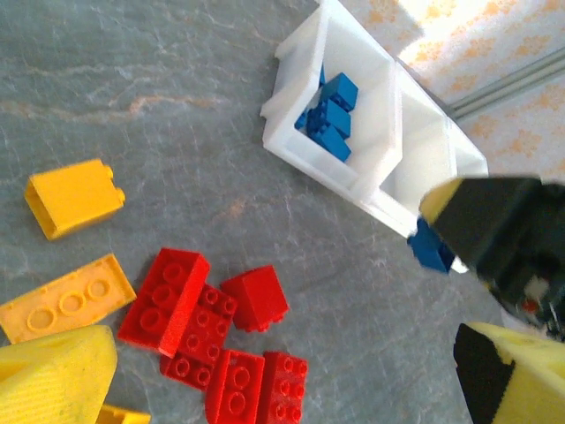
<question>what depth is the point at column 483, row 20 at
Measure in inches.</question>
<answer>22.8 in</answer>
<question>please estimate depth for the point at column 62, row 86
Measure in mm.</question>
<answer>236 mm</answer>
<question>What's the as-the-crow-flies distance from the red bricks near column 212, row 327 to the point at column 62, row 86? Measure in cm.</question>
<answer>19.5 cm</answer>
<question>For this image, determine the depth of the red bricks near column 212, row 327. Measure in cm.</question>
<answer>23.6 cm</answer>
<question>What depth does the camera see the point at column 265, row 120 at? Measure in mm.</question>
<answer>357 mm</answer>
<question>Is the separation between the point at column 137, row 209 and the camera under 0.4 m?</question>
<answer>yep</answer>
